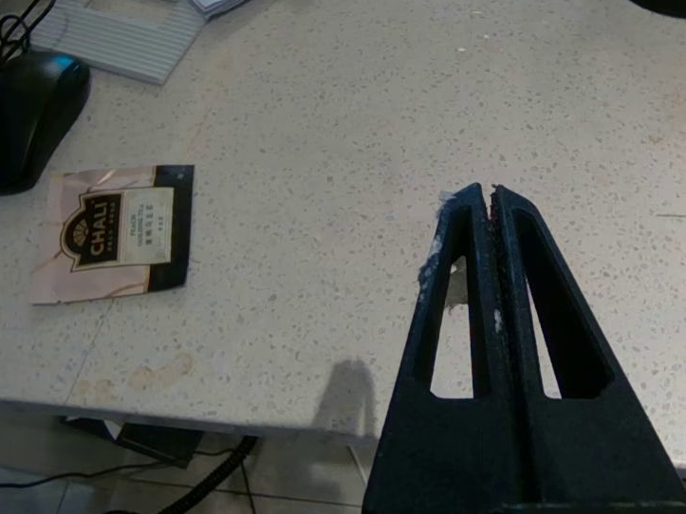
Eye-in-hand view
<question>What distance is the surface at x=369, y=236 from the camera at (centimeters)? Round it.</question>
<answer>I'd say 38 cm.</answer>
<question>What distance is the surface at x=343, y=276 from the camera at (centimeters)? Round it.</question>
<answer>I'd say 38 cm.</answer>
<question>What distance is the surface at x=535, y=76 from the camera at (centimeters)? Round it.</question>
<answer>I'd say 43 cm.</answer>
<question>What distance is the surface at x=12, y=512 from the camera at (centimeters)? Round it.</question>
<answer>I'd say 113 cm.</answer>
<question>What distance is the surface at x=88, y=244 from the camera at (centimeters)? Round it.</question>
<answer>I'd say 40 cm.</answer>
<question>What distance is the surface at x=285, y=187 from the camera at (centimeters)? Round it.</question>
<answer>I'd say 41 cm.</answer>
